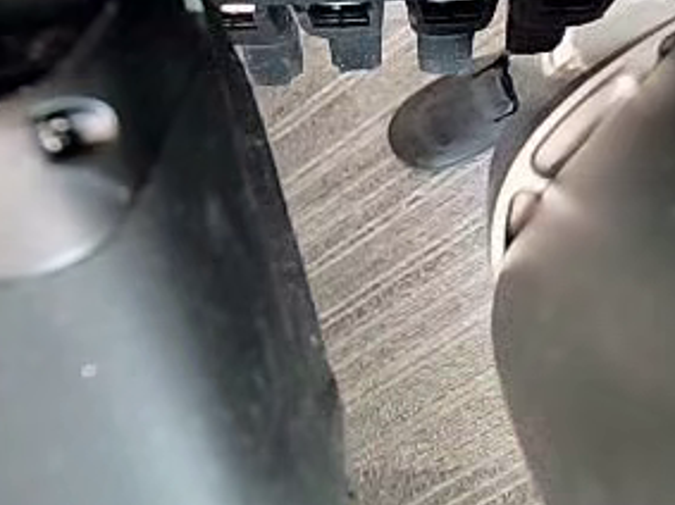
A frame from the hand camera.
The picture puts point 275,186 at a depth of 7.5 centimetres.
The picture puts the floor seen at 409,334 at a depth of 61.6 centimetres.
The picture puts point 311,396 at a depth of 6.9 centimetres.
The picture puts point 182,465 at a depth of 5.2 centimetres.
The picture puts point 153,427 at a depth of 5.0 centimetres.
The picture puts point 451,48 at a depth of 13.2 centimetres.
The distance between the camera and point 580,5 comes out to 10.9 centimetres.
